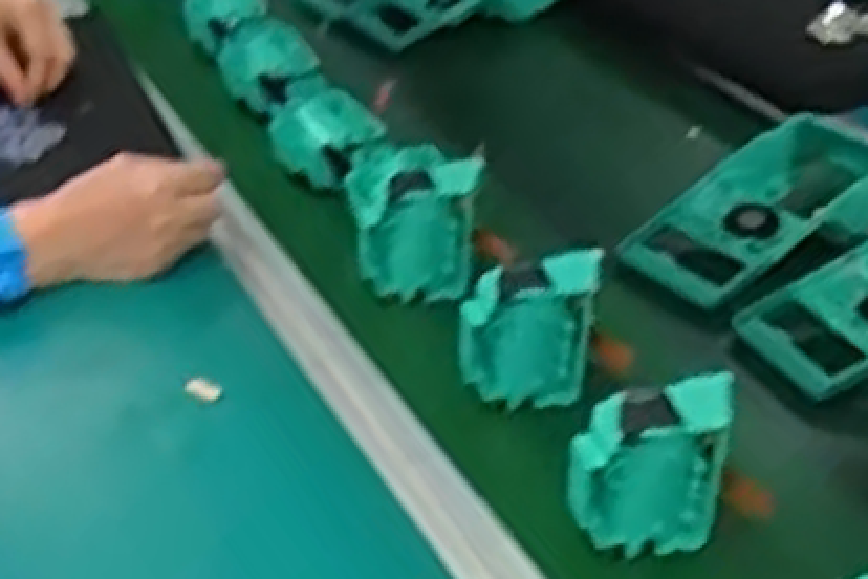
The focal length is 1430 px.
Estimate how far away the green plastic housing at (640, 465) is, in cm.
66.2
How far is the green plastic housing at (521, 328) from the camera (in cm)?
76.2
